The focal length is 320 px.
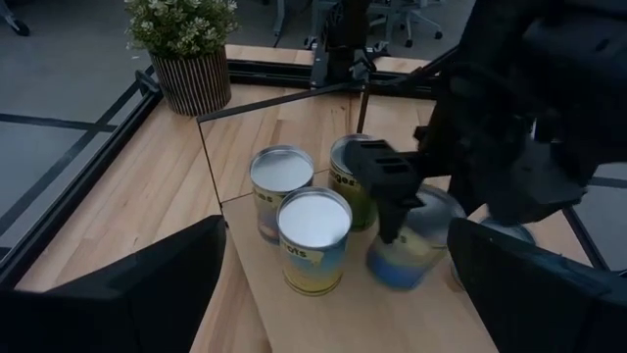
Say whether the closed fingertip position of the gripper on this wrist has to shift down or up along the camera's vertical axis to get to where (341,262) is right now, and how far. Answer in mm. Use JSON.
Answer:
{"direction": "down", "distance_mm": 60}

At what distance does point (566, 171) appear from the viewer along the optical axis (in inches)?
7.70

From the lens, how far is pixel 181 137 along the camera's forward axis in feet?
1.844

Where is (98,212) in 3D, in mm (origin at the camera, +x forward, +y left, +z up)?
(445, 307, -46)

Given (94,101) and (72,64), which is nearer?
(94,101)

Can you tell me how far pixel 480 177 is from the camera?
0.220 m

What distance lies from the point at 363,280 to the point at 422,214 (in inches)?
4.34

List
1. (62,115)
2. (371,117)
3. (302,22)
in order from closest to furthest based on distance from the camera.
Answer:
(371,117)
(62,115)
(302,22)

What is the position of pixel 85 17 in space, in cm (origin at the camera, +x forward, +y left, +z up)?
(299.0, 219.1, 154.7)

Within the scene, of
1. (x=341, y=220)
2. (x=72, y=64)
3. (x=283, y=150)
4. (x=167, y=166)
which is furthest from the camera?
(x=72, y=64)

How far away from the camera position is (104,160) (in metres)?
0.497

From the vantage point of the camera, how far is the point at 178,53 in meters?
0.515

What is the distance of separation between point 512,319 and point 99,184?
0.552m

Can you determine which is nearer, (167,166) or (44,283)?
(44,283)

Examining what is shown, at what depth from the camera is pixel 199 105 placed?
0.595m

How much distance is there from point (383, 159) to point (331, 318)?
0.179 meters

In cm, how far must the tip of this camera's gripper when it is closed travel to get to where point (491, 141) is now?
15.2

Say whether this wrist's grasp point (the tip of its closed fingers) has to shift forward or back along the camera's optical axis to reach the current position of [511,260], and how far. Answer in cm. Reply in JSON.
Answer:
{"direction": "back", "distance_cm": 3.0}

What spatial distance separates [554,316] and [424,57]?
2.729 meters

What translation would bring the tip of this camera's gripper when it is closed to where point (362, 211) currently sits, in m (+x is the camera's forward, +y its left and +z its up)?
(0.248, -0.043, -0.016)

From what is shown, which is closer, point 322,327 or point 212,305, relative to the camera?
point 322,327

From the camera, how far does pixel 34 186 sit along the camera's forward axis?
5.155 ft

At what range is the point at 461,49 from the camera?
0.206 metres

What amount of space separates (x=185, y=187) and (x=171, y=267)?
0.444m

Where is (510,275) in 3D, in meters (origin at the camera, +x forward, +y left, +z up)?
(0.080, -0.050, -0.024)

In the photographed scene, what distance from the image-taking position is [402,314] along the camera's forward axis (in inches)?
12.47

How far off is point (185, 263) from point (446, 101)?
8.11 inches
